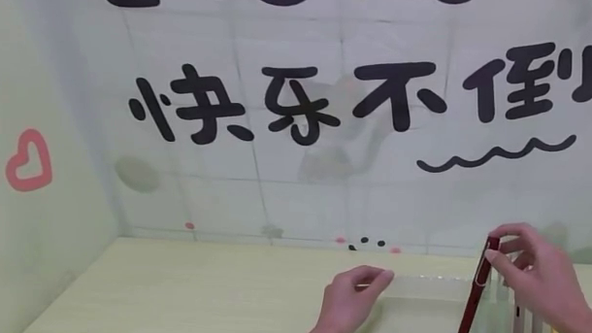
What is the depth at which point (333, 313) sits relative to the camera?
0.48m

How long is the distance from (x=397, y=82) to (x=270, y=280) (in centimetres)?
33.9

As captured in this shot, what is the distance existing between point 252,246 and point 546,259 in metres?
0.47

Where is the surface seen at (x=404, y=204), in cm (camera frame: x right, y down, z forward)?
(15.3, 6.1, 64.4)

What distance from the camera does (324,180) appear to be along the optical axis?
64.2cm

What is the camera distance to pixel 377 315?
0.58 meters

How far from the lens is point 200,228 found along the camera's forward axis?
2.467 feet

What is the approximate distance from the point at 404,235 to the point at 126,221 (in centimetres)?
43.0

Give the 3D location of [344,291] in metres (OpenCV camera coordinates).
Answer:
(0.053, 0.152, 0.508)

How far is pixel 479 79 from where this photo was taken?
1.672 feet

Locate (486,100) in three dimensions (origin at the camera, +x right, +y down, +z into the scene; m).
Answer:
(0.223, -0.087, 0.522)

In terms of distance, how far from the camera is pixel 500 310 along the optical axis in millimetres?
502

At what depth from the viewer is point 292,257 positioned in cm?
70.0

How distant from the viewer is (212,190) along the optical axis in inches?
27.53

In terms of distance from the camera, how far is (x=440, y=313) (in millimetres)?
555
